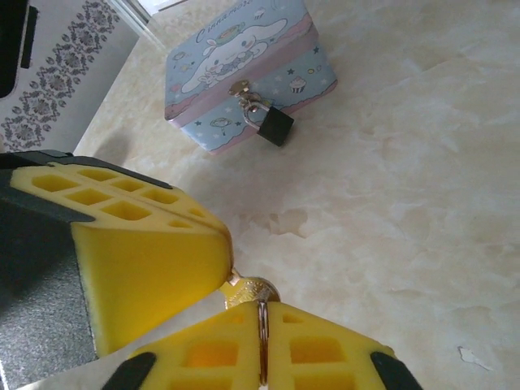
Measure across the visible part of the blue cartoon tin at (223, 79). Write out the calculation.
Physical size ≈ 17.3 cm
Edges: (165, 111), (316, 30)
Apparent size = √((316 - 165)² + (111 - 30)²) = 171 px
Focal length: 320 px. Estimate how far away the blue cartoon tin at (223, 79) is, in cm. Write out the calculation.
Depth = focal length · physical size / apparent size = 320 · 17.3 / 171 = 32.4 cm
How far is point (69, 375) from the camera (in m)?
0.352
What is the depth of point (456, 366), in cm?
18.7
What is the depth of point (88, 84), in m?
0.688
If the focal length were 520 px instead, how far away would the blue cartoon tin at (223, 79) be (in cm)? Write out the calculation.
Depth = focal length · physical size / apparent size = 520 · 17.3 / 171 = 52.6 cm
